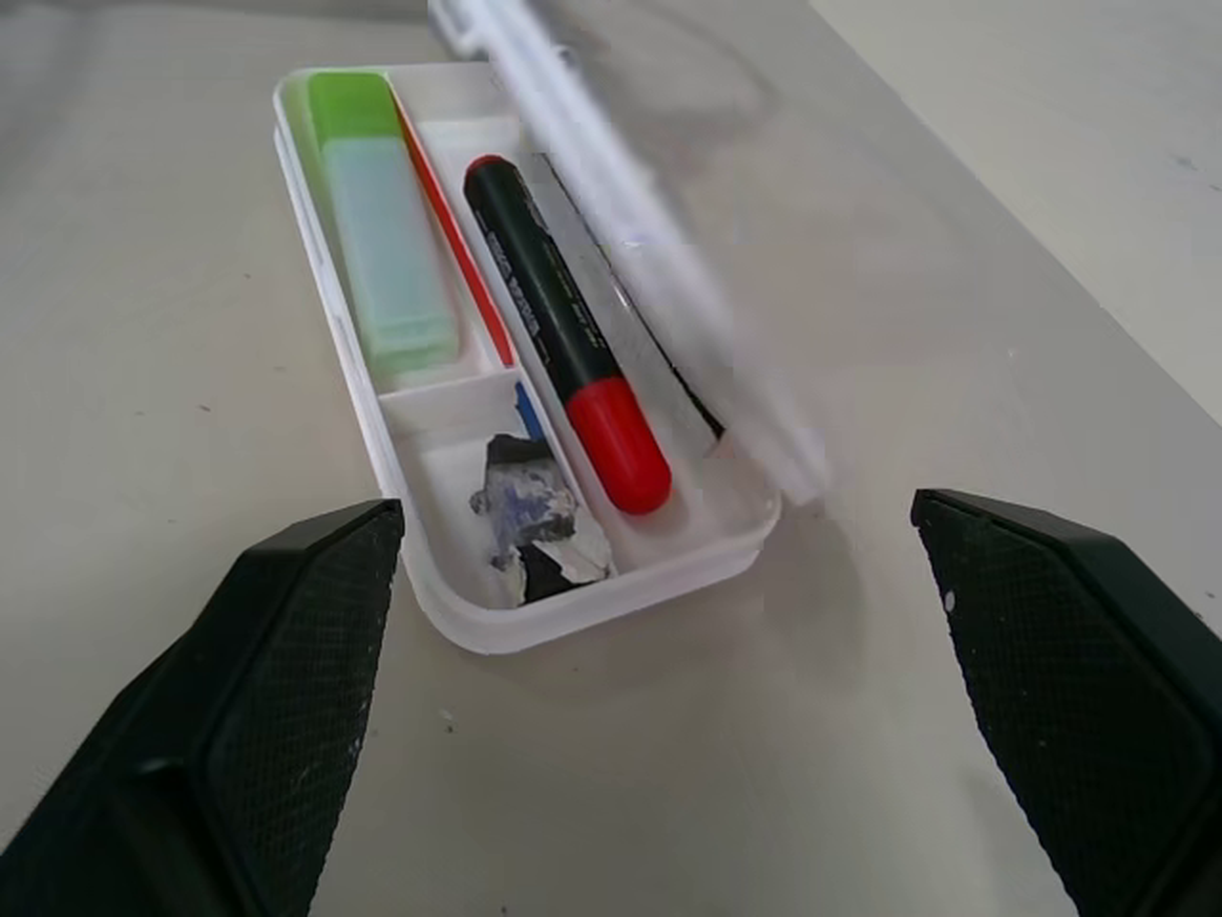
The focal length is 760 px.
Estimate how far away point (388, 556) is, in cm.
9.8
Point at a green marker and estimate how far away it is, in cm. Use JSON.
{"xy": [405, 316], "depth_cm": 20.8}
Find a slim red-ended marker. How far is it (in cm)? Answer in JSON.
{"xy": [608, 421], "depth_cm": 19.6}
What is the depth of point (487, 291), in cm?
22.1
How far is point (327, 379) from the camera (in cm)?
20.6
